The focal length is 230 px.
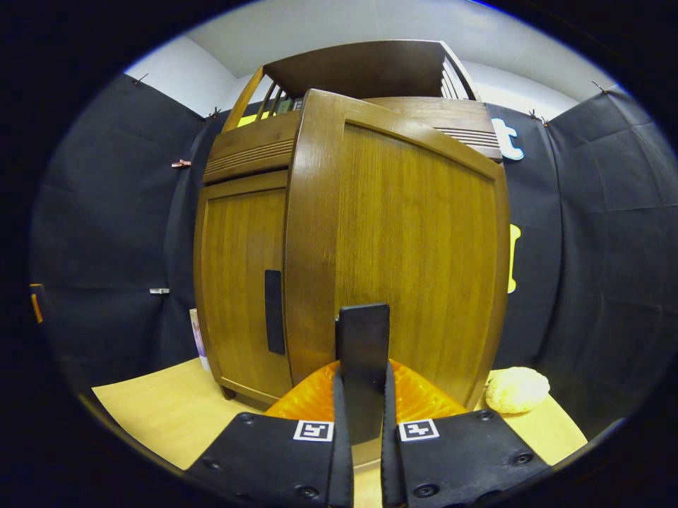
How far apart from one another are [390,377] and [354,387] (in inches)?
0.93

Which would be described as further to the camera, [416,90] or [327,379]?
[416,90]

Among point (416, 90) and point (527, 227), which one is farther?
point (527, 227)

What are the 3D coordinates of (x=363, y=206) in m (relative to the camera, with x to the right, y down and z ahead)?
(0.016, -0.037, 0.149)

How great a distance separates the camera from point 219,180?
1.310 feet

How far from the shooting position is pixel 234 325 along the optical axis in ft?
1.237

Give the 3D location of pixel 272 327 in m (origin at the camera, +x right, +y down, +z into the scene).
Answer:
(-0.100, 0.121, 0.309)

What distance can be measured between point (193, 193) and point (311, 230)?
1092 millimetres

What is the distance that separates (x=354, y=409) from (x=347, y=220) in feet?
0.457

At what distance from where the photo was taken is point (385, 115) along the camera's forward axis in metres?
0.152

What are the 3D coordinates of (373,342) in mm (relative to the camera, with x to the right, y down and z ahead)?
(18, 55, 115)

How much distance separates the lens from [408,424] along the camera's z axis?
0.058m

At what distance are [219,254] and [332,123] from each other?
34.6 cm

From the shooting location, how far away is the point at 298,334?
0.130 m

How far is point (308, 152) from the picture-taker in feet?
0.428

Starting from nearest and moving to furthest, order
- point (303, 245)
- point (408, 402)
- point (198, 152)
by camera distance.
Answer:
point (408, 402)
point (303, 245)
point (198, 152)

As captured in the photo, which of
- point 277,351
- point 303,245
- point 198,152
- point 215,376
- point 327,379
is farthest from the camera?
point 198,152

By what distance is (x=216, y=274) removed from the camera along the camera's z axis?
38.7 cm

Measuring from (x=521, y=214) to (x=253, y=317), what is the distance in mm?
1017

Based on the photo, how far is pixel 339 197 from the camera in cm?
14.3

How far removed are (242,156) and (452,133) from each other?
37.6cm

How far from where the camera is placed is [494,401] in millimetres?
349

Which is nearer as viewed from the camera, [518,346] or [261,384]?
[261,384]
